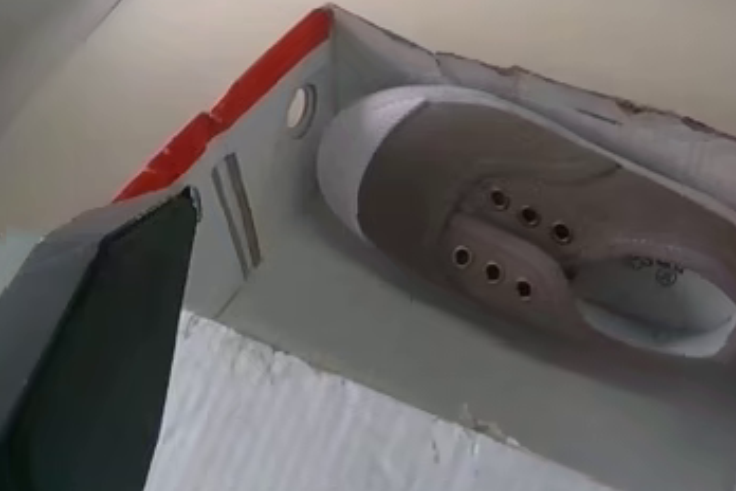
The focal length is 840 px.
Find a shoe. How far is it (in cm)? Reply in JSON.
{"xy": [584, 246], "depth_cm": 27.9}
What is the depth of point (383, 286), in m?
0.314
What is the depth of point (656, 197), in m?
0.275
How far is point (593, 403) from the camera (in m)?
0.281
